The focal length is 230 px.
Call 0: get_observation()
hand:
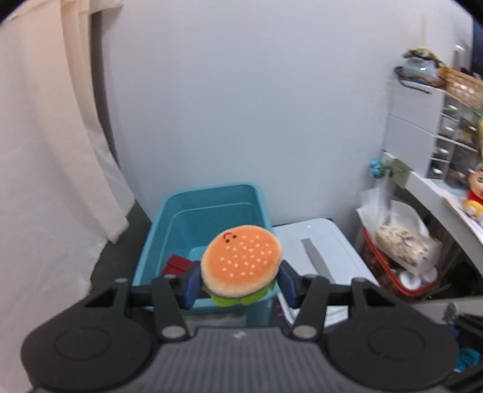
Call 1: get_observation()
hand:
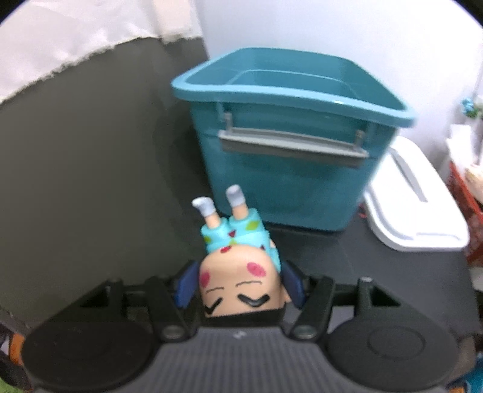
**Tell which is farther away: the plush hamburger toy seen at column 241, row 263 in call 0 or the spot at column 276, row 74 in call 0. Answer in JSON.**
{"answer": "spot at column 276, row 74 in call 0"}

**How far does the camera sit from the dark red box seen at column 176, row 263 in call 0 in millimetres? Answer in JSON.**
{"answer_mm": 340}

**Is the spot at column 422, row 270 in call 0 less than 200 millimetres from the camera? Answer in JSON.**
{"answer": false}

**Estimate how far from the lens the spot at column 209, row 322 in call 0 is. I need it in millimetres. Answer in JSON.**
{"answer_mm": 246}

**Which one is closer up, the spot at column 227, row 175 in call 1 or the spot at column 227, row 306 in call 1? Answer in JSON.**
{"answer": "spot at column 227, row 306 in call 1"}

